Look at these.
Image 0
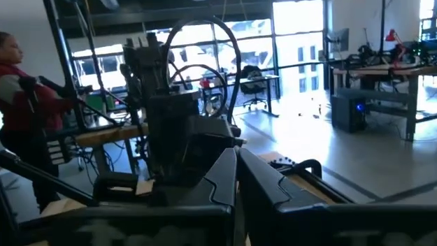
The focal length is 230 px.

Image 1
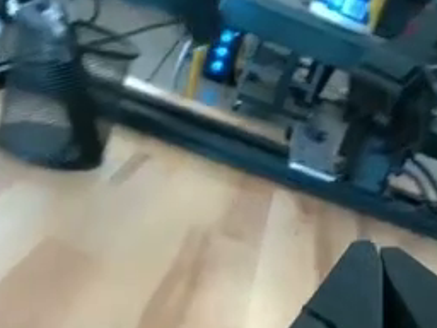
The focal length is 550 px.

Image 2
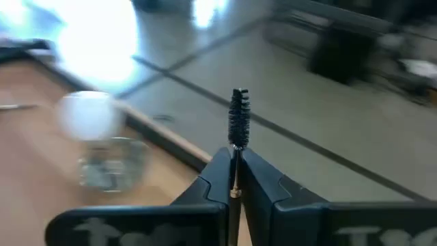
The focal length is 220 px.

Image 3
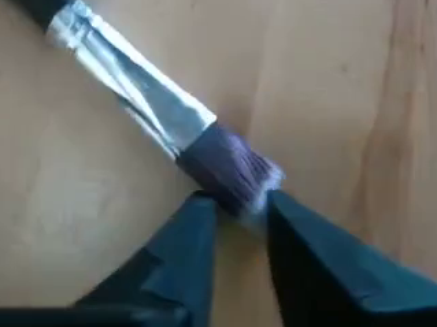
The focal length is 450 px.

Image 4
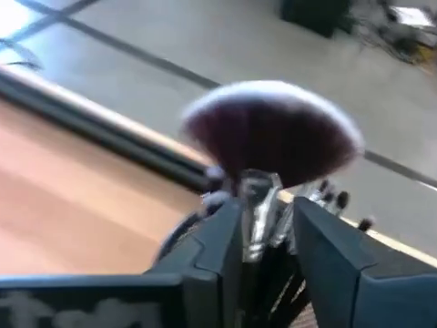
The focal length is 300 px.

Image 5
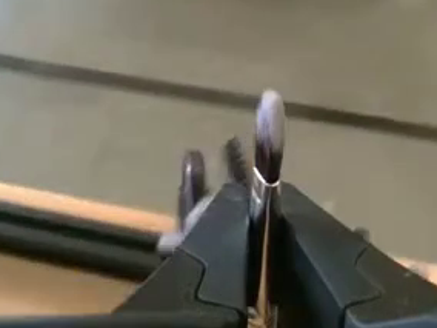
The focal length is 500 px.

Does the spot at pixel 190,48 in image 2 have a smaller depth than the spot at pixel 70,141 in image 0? no
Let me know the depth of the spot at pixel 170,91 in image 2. about 6 ft
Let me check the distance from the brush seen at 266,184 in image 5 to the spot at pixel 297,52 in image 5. about 6 ft
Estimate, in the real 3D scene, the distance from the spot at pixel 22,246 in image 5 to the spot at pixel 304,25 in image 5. about 6 ft
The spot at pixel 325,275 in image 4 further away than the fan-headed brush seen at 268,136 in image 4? no
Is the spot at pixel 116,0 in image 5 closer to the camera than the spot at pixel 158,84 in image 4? no
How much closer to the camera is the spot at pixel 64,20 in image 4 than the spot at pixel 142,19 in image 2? 4 ft
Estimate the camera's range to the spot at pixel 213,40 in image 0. about 14 ft
